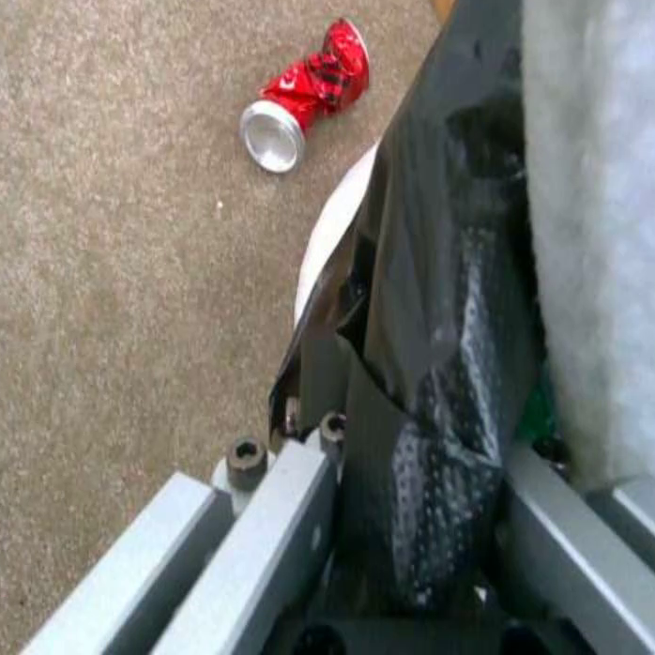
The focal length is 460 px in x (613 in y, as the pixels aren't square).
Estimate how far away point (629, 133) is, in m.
0.061
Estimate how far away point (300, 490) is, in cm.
7.7
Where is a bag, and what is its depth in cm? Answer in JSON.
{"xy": [435, 355], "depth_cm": 7.2}
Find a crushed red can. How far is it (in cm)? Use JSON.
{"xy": [305, 98], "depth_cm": 38.3}
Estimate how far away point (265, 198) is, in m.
0.390
